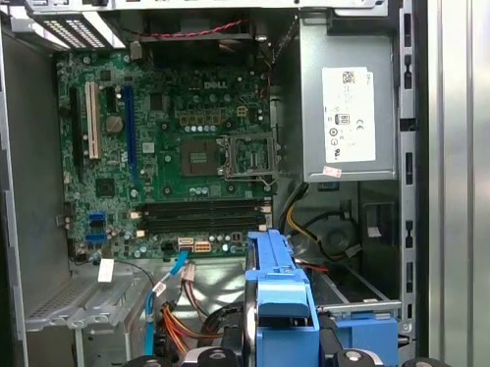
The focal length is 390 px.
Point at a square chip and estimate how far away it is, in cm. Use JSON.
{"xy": [199, 153], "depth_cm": 45.4}
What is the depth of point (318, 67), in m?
0.318
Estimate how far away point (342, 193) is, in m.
0.479
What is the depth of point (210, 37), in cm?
31.0
